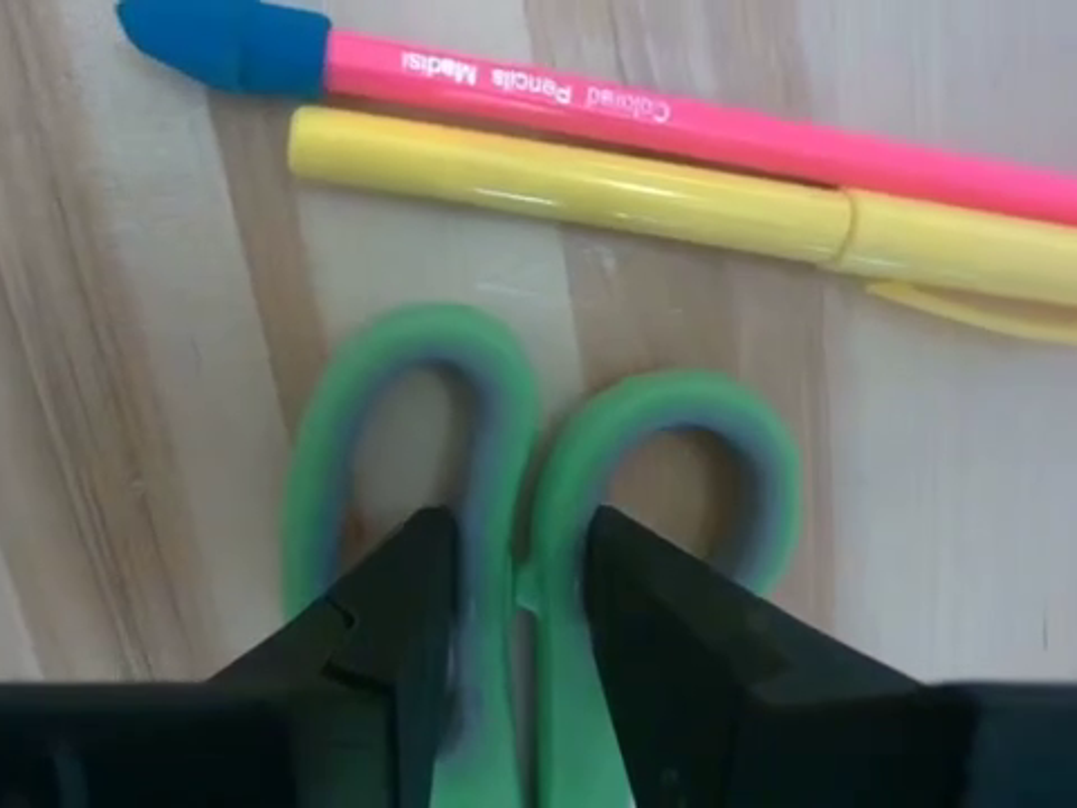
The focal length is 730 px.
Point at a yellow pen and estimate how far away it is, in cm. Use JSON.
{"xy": [921, 248], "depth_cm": 9.2}
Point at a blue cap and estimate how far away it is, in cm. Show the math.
Pixel: (243, 43)
Edges: (128, 34), (324, 55)
Apparent size = sqrt((324 - 128)^2 + (55 - 34)^2) = 197 px
Real size: about 2.1 cm
Depth = focal length * real size / apparent size = 730 * 2.1 / 197 = 7.8 cm
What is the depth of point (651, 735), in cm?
7.6
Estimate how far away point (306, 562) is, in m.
0.089
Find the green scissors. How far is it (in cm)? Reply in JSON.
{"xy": [447, 337], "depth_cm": 8.6}
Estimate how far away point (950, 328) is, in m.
0.100
